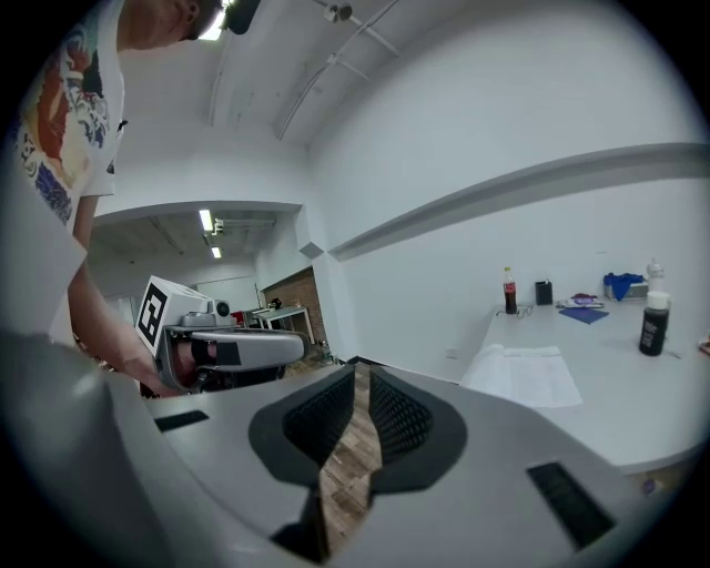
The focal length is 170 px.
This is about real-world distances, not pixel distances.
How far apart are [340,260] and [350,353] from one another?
1215mm

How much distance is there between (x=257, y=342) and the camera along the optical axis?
13.0cm

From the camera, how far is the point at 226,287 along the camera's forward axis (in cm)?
515.8

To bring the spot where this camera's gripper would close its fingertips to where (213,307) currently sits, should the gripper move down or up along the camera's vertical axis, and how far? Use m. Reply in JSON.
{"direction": "up", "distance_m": 0.024}

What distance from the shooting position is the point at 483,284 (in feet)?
3.20

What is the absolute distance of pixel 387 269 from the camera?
1.58 metres

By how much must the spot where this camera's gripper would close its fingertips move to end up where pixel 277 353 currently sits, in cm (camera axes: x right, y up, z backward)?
(-6.3, -0.8, -2.7)

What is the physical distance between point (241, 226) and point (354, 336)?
372.9 cm

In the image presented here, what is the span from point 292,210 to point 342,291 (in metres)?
1.30

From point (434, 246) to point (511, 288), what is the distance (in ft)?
2.10

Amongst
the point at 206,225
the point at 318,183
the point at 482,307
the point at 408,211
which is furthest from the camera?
the point at 206,225

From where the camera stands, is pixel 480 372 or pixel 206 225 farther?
pixel 206 225

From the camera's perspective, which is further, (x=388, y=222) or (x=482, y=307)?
(x=388, y=222)

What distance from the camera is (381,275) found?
1665 mm

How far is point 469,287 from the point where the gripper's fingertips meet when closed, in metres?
1.23

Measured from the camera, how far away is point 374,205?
137.6 cm

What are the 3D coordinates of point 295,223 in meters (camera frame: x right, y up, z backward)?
(-0.864, 0.858, -2.204)

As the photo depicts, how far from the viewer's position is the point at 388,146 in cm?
114.3

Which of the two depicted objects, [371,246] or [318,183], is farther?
[318,183]

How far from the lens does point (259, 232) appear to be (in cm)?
454.6

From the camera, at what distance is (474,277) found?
101.4cm

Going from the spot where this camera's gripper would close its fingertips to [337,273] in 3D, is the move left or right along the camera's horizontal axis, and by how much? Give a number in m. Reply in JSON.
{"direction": "left", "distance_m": 0.237}

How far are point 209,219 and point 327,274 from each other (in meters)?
3.00

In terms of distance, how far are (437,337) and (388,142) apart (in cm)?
167.4

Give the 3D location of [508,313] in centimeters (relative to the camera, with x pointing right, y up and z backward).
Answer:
(80.4, -15.3, -70.7)

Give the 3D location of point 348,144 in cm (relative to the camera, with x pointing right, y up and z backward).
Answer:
(-8.6, 145.9, -145.3)

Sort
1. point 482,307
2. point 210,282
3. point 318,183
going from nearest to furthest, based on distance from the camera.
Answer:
point 482,307 → point 318,183 → point 210,282
